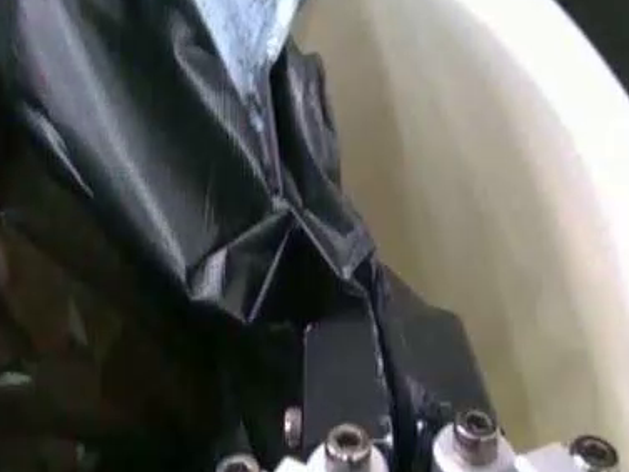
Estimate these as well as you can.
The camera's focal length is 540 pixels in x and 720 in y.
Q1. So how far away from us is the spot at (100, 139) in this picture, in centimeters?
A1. 14.0 cm

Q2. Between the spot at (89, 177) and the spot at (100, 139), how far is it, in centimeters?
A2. 0.8 cm

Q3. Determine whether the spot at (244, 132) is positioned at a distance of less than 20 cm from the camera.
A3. Yes

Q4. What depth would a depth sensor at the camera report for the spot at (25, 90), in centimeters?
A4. 14.3 cm

